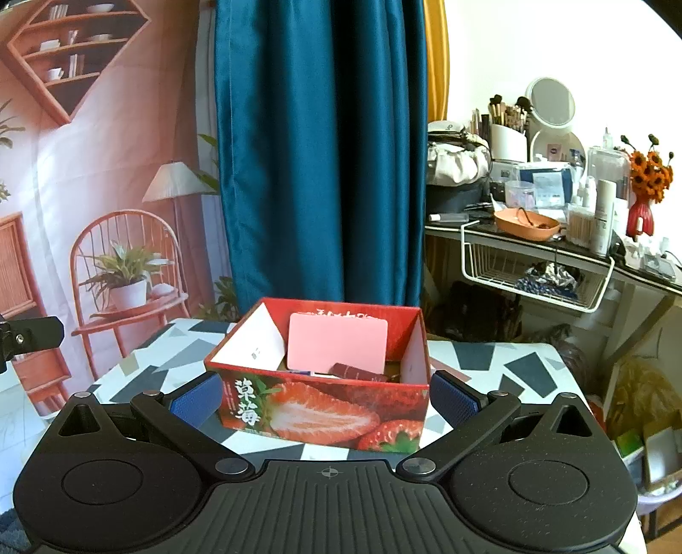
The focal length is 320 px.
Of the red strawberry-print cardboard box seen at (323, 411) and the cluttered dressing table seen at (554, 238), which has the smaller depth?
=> The red strawberry-print cardboard box.
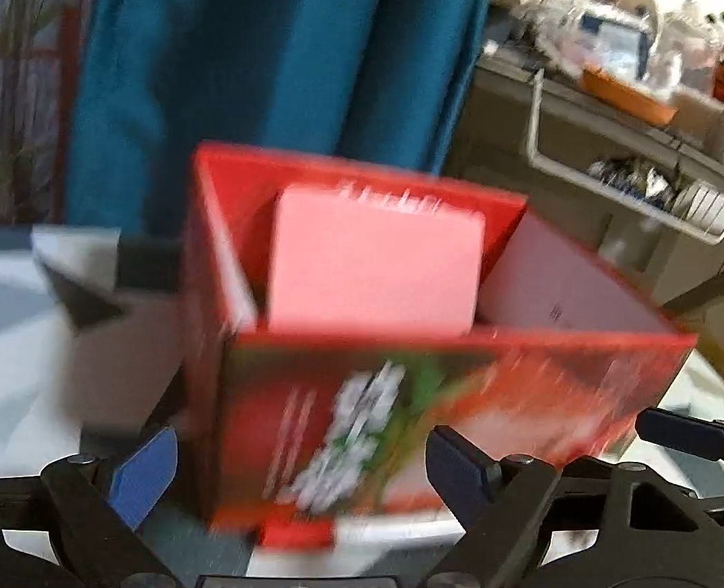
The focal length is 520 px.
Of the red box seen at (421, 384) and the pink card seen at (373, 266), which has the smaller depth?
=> The red box.
